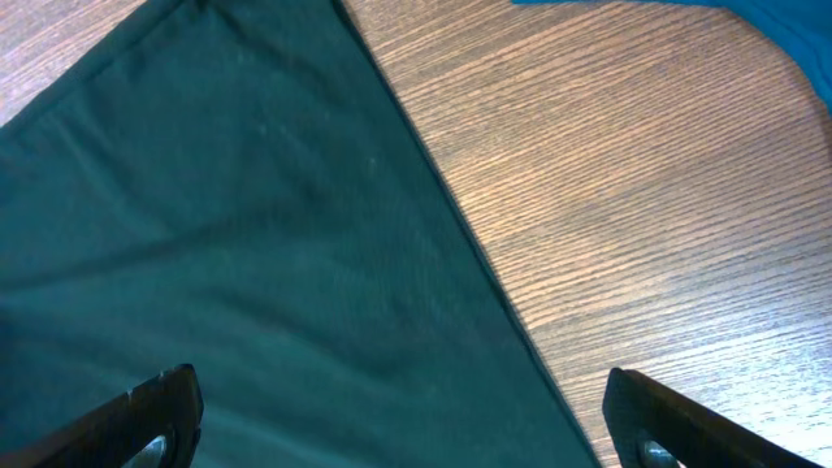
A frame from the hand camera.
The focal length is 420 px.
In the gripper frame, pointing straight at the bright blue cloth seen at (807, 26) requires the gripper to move up.
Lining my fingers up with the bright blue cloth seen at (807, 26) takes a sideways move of 16.8 cm right.
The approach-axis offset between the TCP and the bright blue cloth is 12.9 cm.
